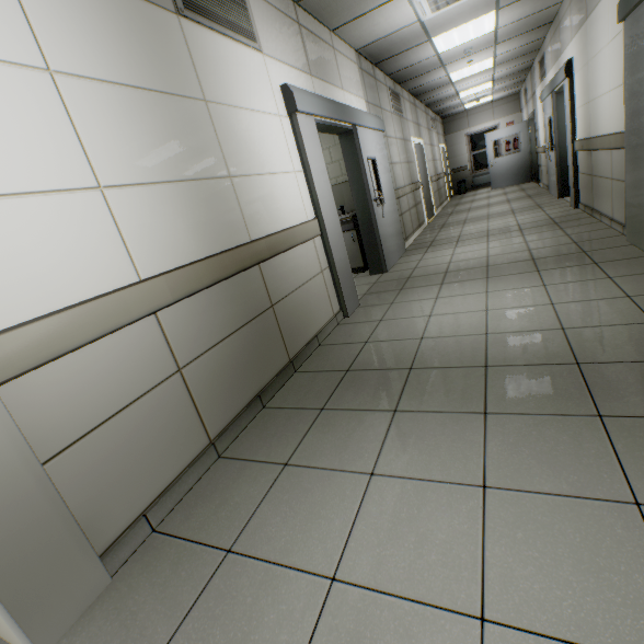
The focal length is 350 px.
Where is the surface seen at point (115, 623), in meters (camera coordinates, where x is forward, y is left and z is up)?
(1.38, 0.78, -1.14)

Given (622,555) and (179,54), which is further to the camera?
(179,54)

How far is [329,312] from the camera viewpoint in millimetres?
3705

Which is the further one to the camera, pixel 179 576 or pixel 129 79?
pixel 129 79

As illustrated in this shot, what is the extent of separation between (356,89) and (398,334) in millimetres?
4161

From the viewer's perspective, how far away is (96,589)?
4.96ft

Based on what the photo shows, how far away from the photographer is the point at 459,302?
347 cm

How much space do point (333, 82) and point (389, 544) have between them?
496 centimetres

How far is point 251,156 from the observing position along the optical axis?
275cm

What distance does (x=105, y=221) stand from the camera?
1.69 m

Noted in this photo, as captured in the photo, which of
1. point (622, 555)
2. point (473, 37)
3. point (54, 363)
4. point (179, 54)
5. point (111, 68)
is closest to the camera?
point (622, 555)

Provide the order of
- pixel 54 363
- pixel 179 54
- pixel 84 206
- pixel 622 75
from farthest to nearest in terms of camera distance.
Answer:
pixel 622 75 > pixel 179 54 > pixel 84 206 > pixel 54 363

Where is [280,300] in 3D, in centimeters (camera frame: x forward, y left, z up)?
(294, 34, 18)

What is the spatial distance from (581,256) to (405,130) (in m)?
5.78

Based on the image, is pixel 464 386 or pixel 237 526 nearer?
pixel 237 526

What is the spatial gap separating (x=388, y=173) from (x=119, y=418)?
18.7 ft

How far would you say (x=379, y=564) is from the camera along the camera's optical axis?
4.28ft

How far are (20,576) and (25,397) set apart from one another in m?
0.63

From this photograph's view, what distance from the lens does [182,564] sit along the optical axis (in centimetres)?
154

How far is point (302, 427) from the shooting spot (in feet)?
7.31

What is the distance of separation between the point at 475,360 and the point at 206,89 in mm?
2624

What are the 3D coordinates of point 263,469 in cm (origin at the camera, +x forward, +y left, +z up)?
(197, 32, -81)

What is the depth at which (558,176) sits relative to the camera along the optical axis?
7.46 metres
